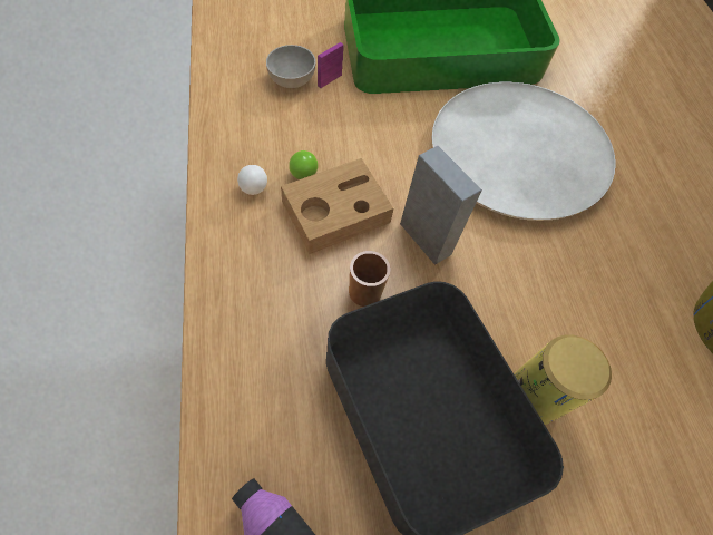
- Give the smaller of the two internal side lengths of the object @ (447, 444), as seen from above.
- approx. 16.8 centimetres
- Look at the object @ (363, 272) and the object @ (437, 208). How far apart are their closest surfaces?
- approx. 7.9 centimetres
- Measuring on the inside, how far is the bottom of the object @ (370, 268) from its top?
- approx. 5.7 centimetres
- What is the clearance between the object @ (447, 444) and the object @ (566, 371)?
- approx. 0.7 centimetres
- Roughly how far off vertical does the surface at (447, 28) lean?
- approx. 90°
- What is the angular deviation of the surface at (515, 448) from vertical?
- approx. 89°
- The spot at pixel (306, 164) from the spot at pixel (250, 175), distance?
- approx. 8.3 centimetres
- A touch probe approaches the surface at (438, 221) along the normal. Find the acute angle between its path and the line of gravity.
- approx. 90°
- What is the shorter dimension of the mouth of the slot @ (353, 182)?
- approx. 1.4 centimetres
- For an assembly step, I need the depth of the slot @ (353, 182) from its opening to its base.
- approx. 1.3 centimetres
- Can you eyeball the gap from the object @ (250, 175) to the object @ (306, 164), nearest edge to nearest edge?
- approx. 3.5 centimetres
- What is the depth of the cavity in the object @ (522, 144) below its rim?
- approx. 1.8 centimetres
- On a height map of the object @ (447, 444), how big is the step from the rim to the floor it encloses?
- approx. 7.1 centimetres
